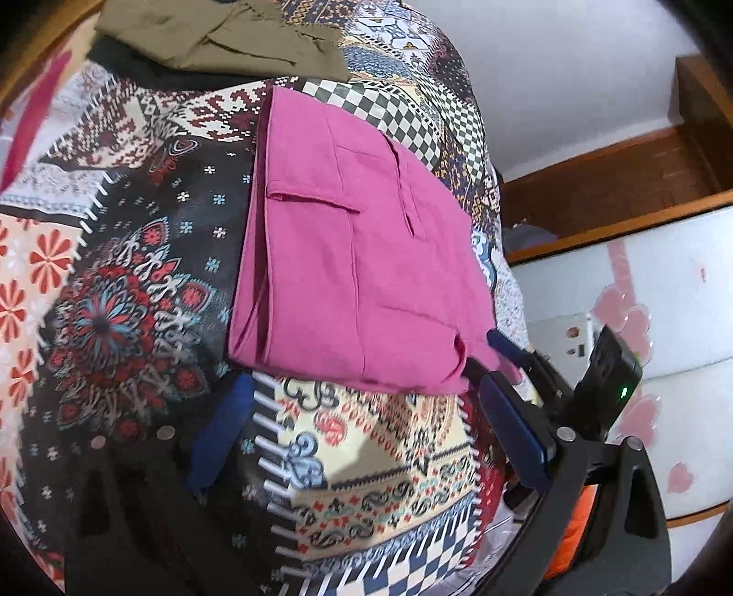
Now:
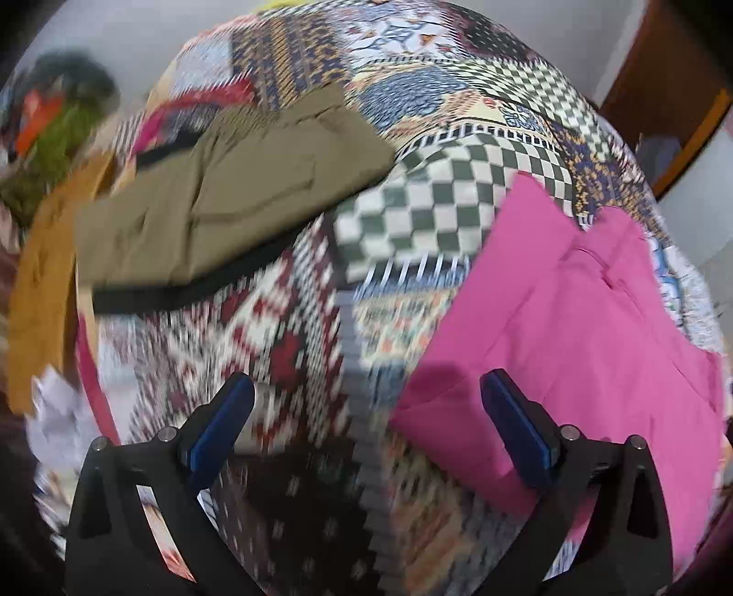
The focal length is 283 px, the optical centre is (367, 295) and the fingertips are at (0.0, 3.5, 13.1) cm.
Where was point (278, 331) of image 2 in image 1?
[245, 108]
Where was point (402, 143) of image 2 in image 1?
[355, 79]
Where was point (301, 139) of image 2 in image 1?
[300, 43]
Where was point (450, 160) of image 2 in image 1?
[379, 93]
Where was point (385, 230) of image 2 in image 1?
[328, 100]
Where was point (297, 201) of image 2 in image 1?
[284, 66]
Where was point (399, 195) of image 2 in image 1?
[344, 91]
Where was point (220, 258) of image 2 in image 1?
[213, 68]
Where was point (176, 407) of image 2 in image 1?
[104, 142]
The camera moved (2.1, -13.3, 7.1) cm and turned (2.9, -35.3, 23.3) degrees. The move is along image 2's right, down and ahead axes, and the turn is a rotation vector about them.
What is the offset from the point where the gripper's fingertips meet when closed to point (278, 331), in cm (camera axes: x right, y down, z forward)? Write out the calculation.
In image 1: (245, 108)
Lens distortion: too large to triangulate
Depth ≈ 14.9 cm
Right of the camera ≈ -4.9 cm
Down from the camera ≈ 2.0 cm
From the fingertips = (right, down, depth) - fingertips = (-4.9, 2.0, 14.9) - (0.0, 3.5, 13.1) = (-4.9, -1.5, 1.8) cm
Would closing now pinch that exact spot? no
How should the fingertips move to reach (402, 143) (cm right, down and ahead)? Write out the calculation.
In image 1: (355, 79)
Lens distortion: too large to triangulate
Depth ≈ 19.5 cm
Right of the camera ≈ 2.7 cm
Down from the camera ≈ -11.8 cm
From the fingertips = (right, down, depth) - fingertips = (2.7, -11.8, 19.5) - (0.0, 3.5, 13.1) = (2.7, -15.3, 6.4) cm
Would closing now pinch that exact spot? no
